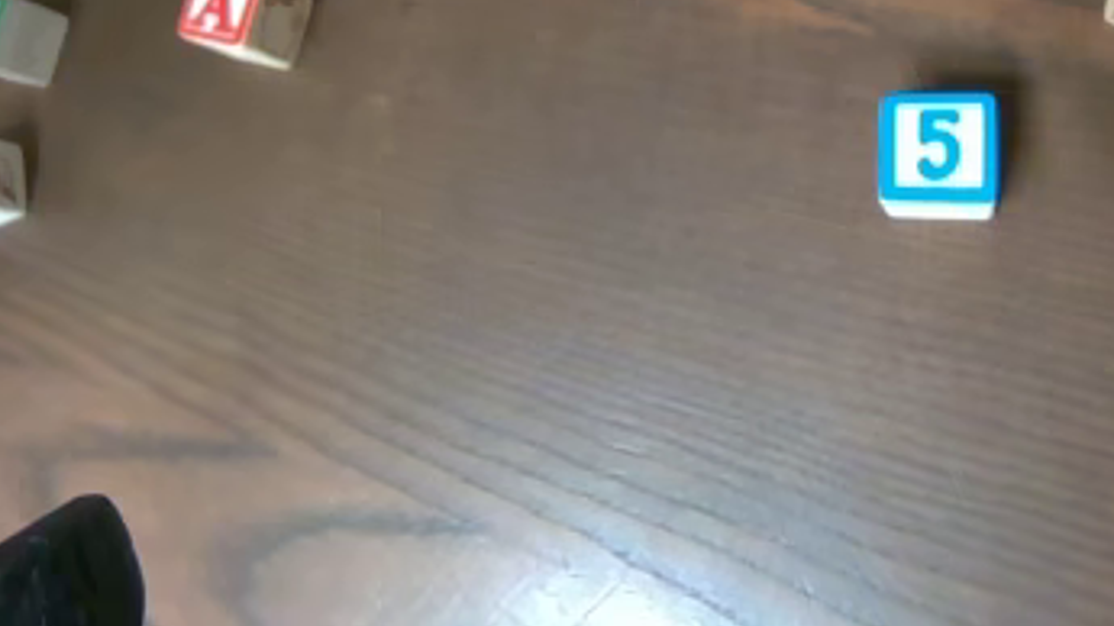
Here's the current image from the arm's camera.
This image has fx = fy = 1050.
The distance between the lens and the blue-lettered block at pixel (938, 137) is 27.6 cm.
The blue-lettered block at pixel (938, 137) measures 3.0 cm across.
